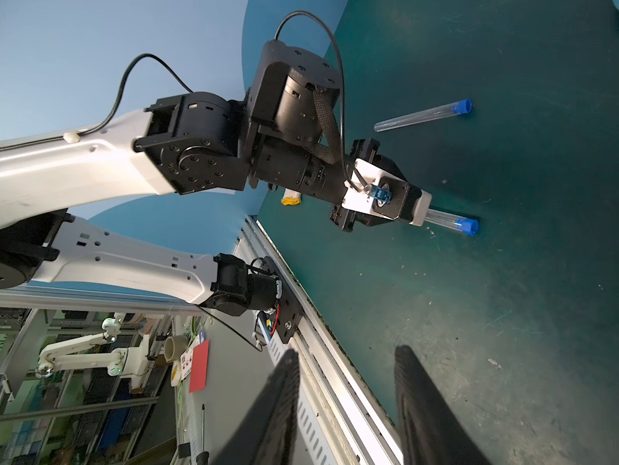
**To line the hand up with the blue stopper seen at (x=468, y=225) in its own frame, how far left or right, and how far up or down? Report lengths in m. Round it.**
The sideways and vertical offset from the gripper's axis to the blue stopper seen at (x=468, y=225) is 0.14 m to the right and 0.05 m down.

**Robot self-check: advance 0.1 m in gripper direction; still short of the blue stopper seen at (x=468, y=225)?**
yes

